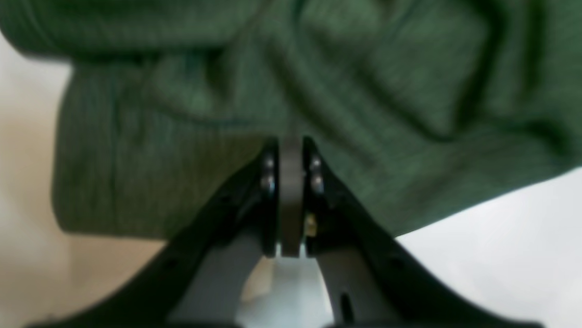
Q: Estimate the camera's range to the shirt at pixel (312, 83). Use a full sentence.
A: Seen from the camera, the shirt at pixel (312, 83) lies at a depth of 11.6 cm.
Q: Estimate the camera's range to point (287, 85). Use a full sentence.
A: Seen from the camera, point (287, 85) lies at a depth of 11.7 cm.
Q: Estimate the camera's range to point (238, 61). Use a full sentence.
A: Seen from the camera, point (238, 61) lies at a depth of 11.3 cm.
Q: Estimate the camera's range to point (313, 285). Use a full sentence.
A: Seen from the camera, point (313, 285) lies at a depth of 11.5 cm.
